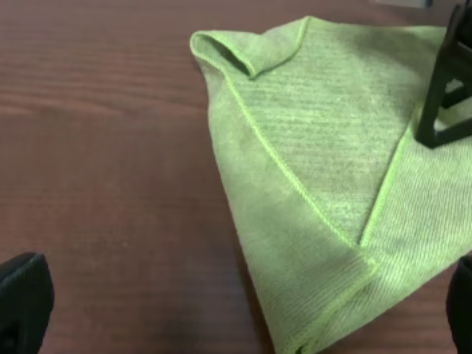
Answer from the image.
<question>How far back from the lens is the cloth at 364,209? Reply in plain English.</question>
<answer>About 27.6 cm.</answer>
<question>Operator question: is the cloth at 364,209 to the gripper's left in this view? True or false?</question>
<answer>False.</answer>
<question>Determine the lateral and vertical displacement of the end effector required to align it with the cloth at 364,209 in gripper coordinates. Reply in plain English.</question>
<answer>Go 7.5 cm right and 9.7 cm down.</answer>
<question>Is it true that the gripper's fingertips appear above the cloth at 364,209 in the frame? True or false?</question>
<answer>False.</answer>
